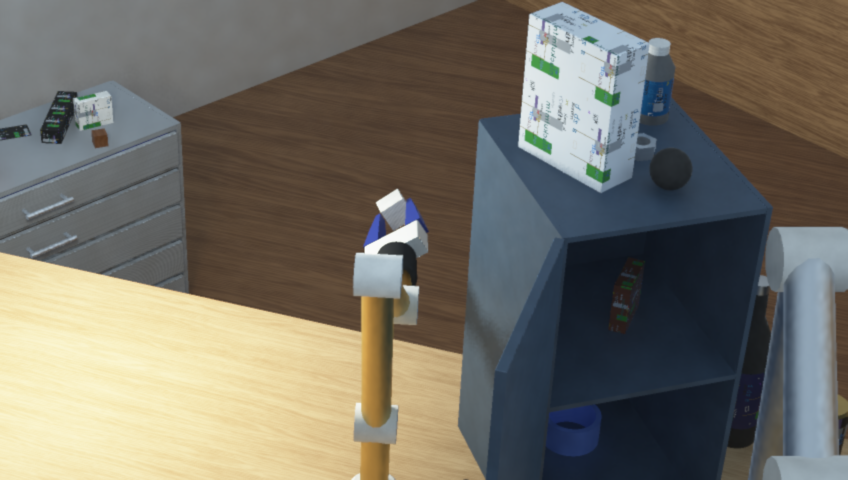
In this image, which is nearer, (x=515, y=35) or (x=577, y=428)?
(x=577, y=428)

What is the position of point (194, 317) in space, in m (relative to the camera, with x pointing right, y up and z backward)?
(-0.400, -0.135, -2.803)

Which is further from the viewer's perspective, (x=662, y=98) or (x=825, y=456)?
(x=662, y=98)

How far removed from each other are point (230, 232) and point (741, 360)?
2.350m

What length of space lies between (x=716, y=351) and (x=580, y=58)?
20.17 inches

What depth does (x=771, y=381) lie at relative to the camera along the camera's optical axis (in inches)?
85.18

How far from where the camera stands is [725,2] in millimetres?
4984

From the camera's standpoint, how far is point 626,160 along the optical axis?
213.3 cm

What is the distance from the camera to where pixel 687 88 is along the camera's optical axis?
204.64 inches

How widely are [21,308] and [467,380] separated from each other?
0.833 metres

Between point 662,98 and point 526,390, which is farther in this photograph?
point 662,98

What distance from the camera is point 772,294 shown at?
13.928 feet

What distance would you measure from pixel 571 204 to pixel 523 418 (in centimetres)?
29.7

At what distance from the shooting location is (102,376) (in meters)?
2.656

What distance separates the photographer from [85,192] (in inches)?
144.81

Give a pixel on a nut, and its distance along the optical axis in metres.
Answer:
(645, 147), 2.192 metres

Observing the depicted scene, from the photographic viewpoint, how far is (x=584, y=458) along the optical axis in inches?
99.34

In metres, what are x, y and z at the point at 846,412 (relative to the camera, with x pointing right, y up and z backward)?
(0.649, -0.265, -2.466)
